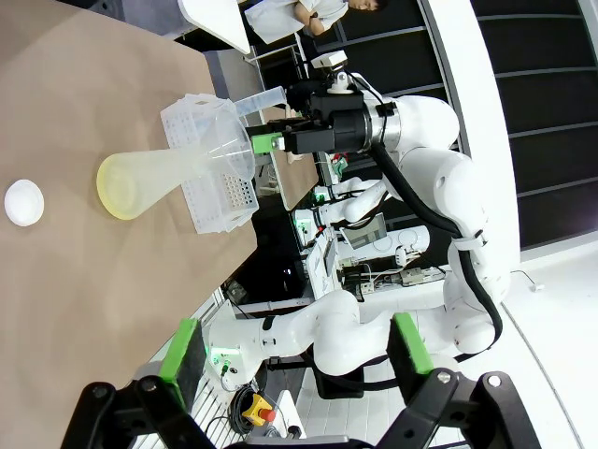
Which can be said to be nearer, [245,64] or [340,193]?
[340,193]

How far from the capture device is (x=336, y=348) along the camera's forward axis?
71.0cm

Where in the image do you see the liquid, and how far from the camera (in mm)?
(114, 187), 432 mm

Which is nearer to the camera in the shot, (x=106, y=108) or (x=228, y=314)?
(x=106, y=108)

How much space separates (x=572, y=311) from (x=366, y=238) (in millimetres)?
2557

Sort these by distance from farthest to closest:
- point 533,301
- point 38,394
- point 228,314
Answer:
1. point 533,301
2. point 228,314
3. point 38,394

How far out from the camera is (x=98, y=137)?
442 mm

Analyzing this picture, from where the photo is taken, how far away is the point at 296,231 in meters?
1.955

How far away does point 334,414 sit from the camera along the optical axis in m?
2.839

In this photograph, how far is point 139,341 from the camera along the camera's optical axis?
45.3cm

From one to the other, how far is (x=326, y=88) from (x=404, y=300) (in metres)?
4.364

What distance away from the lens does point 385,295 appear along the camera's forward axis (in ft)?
15.544

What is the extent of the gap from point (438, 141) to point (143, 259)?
1.672ft

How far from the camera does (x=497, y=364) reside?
2.662 m

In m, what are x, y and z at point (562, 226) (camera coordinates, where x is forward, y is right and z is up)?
(4.046, 4.029, 0.046)

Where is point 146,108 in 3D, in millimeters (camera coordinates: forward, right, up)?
(575, -290, 231)

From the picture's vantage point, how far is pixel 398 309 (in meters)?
4.273

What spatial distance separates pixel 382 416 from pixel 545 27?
5445mm
